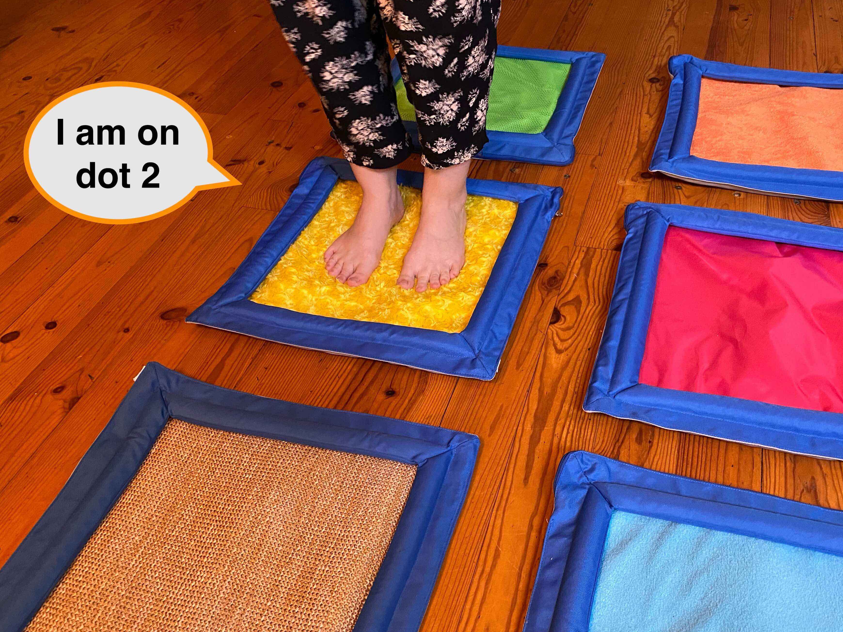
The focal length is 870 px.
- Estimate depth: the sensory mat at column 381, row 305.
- About 1.23 m from the camera.
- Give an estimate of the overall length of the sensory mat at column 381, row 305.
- Looks like 0.50 m.
